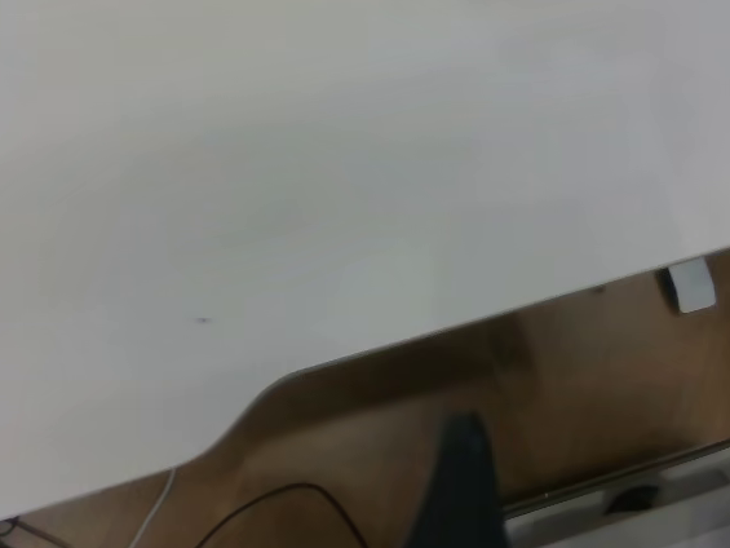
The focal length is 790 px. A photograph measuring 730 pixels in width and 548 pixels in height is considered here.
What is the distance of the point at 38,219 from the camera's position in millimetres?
369

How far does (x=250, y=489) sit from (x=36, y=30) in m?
0.819

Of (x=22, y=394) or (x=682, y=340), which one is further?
(x=682, y=340)

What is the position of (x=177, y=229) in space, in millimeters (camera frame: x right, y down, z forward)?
(-88, -21, 373)

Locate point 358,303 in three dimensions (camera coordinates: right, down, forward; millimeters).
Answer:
(-3, 14, 371)

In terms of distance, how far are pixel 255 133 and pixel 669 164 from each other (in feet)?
0.684

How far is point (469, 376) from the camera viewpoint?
1.162 metres

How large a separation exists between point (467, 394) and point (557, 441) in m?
0.147

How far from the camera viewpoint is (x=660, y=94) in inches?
16.17

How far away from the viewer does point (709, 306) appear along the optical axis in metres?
1.227

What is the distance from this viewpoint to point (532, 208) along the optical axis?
0.389 m

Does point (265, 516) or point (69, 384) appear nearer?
point (69, 384)

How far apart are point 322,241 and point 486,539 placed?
0.293m

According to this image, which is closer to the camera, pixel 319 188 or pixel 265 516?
pixel 319 188

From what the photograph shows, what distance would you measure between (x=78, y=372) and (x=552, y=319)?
3.078 ft

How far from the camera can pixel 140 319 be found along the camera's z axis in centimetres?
36.1

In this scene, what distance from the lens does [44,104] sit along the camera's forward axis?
0.383m

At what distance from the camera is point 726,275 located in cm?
124.3

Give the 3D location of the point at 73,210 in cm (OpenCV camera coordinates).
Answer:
(-13.5, -3.0, 37.2)

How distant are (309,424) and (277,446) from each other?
5.4 centimetres

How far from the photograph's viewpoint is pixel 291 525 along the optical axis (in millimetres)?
1089
